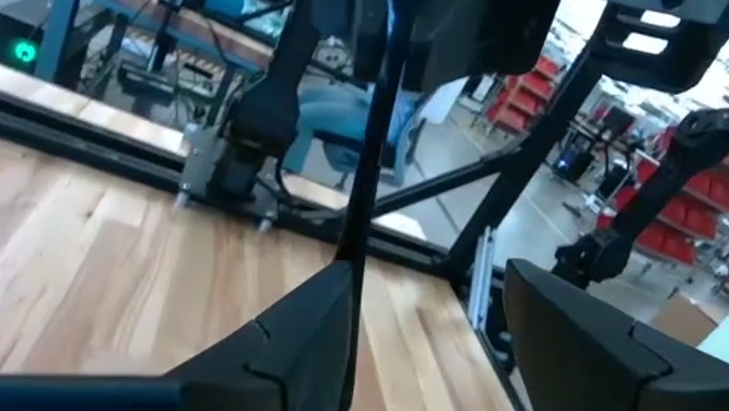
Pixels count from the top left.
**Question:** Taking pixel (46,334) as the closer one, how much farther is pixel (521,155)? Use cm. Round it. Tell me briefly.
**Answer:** 30 cm farther.

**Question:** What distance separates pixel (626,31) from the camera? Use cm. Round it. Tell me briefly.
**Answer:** Close to 16 cm.

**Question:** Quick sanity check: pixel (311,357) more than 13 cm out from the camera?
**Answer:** Nope

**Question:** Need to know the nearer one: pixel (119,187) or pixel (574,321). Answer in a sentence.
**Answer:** Pixel (574,321) is nearer.

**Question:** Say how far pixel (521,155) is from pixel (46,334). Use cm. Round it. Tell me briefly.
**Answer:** Just about 57 cm.

